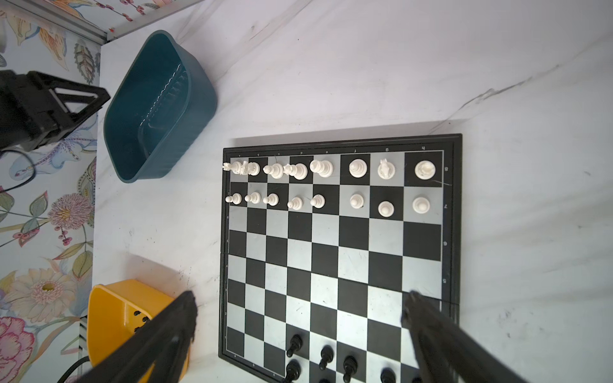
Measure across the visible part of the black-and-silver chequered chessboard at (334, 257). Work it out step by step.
Actual size ≈ 31.6 cm
Edge pixels: (221, 256), (459, 260)
Size in the image = √((459 − 221)² + (260 − 256)²) = 238 px
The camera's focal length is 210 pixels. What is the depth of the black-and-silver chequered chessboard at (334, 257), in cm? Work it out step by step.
Distance = focal length × actual size / size in the image = 210 × 31.6 / 238 = 27.9 cm
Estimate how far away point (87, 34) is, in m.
0.570
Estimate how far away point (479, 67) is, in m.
0.224
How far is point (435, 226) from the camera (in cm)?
22.1
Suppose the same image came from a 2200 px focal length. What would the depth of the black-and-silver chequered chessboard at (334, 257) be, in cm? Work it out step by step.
Distance = focal length × actual size / size in the image = 2200 × 31.6 / 238 = 292.1 cm
